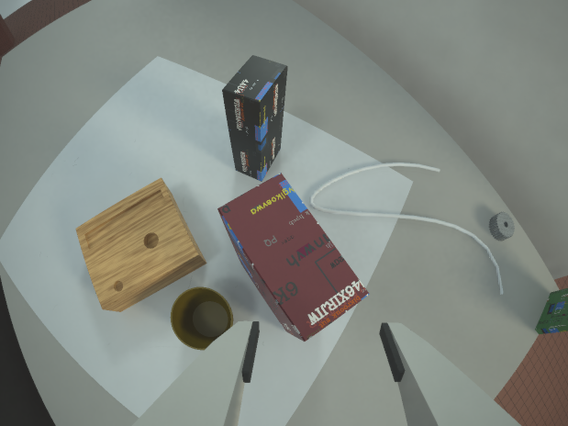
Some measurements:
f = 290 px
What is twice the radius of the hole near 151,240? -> 1.6 centimetres
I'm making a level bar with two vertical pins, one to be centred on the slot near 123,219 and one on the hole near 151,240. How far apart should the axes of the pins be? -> 4.2 centimetres
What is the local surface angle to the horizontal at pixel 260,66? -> 0 deg
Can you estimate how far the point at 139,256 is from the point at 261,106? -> 18.2 centimetres
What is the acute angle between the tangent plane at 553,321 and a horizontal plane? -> 90 deg
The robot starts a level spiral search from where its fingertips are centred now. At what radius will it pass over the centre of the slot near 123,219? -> 19.7 centimetres
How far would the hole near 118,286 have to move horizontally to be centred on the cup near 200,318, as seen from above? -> 9.1 centimetres
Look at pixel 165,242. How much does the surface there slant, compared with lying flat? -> 0 deg
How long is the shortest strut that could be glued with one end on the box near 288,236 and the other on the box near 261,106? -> 7.5 centimetres
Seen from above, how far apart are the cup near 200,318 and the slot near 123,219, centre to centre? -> 13.1 centimetres
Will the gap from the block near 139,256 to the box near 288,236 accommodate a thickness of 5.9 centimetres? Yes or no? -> no
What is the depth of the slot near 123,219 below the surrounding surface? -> 0.5 centimetres
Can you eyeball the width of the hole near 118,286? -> 1.1 centimetres
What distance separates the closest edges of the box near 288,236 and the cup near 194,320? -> 3.0 centimetres
